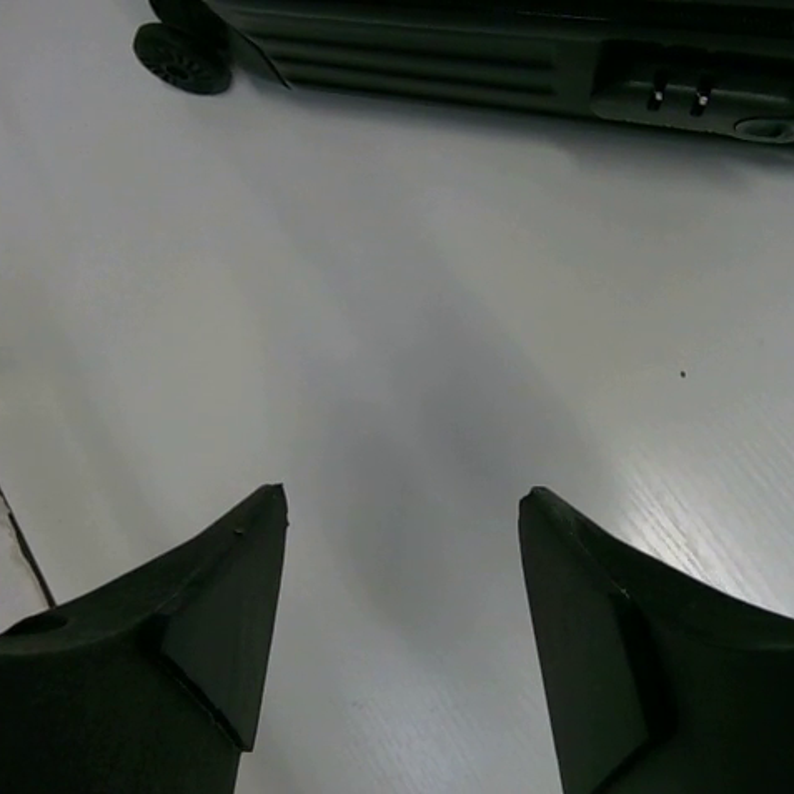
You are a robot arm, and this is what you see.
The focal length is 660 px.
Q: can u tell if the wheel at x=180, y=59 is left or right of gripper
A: Left, as far as I can tell.
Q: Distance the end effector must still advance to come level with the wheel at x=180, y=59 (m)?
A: 0.303 m forward.
